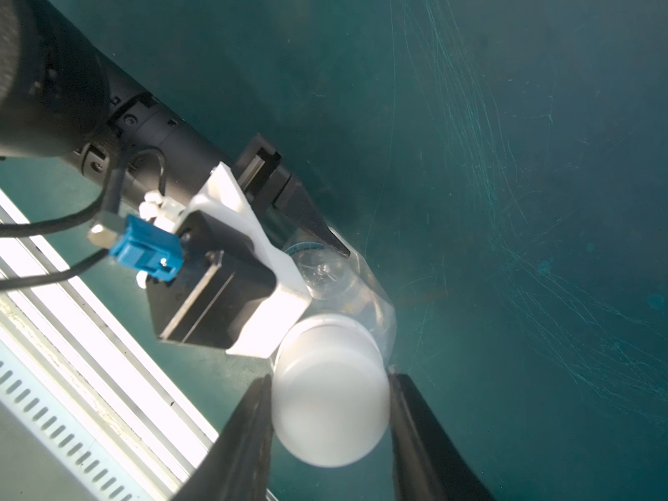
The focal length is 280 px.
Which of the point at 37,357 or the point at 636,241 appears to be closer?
the point at 37,357

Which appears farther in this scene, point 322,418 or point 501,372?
point 501,372

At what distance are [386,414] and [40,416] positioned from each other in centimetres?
34.6

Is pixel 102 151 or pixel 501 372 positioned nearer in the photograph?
pixel 102 151

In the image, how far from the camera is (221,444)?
2.61 inches

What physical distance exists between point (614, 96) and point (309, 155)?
275 mm

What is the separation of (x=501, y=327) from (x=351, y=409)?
249 millimetres

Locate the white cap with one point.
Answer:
[329,403]

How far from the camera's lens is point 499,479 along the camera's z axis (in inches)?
12.08

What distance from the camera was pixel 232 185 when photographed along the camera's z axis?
0.125 metres

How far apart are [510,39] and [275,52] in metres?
0.201

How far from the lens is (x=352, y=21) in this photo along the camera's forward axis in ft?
0.743

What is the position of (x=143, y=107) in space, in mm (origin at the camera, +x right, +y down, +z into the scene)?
(-98, -69, 136)

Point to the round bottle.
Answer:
(353, 287)

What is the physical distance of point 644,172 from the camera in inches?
10.56

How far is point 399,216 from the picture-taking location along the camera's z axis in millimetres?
256

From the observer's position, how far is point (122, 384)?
258 mm

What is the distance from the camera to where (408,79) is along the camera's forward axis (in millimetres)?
238

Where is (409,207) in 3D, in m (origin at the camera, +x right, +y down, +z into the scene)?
(0.067, -0.037, 0.255)
